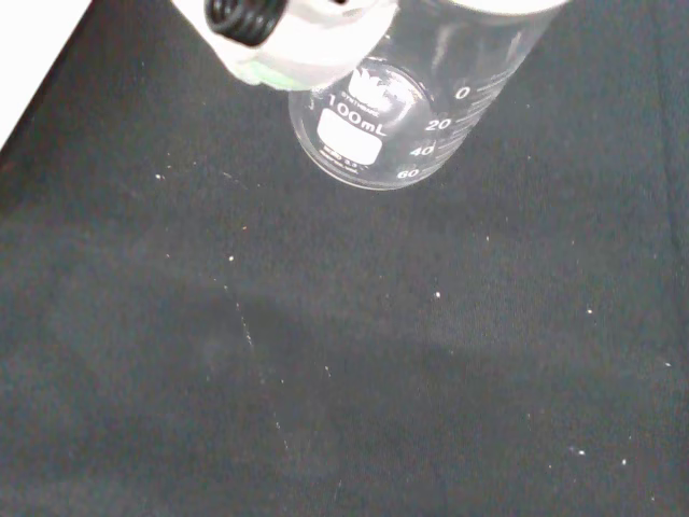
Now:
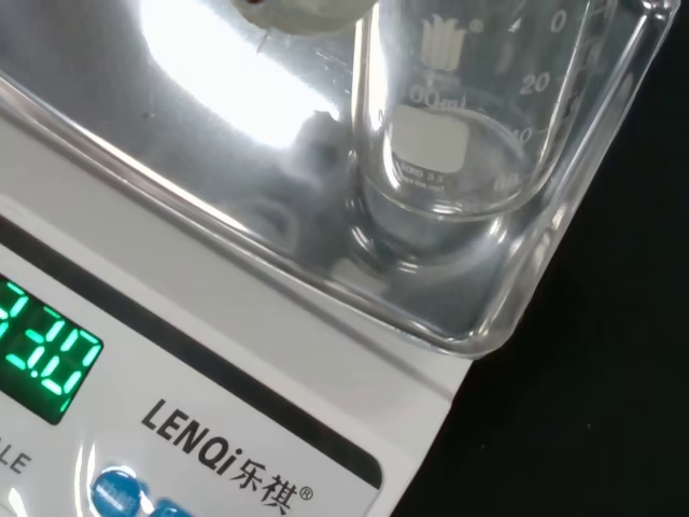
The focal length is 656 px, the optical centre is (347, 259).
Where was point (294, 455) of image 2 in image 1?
out of view
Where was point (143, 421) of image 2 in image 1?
out of view
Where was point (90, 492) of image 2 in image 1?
out of view
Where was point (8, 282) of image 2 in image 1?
out of view
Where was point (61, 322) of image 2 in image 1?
out of view
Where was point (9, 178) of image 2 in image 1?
out of view
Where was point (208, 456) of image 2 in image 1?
out of view
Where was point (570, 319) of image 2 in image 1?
out of view
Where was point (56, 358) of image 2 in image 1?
out of view
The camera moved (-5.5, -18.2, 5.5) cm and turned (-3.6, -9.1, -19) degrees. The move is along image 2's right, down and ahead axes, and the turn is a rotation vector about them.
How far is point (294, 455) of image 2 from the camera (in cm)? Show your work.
Same point in image 1: out of view, so can't triangulate
Depth ≈ 16.1 cm
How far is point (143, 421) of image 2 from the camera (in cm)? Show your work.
Same point in image 1: out of view, so can't triangulate
Depth ≈ 16.5 cm
